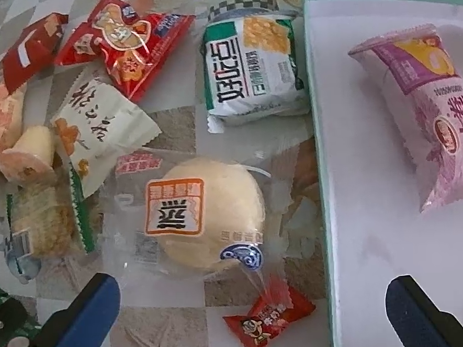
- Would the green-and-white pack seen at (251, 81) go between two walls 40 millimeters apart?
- No
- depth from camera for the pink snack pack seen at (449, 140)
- Measured from the camera, the pink snack pack seen at (449, 140) is 132 millimeters away.
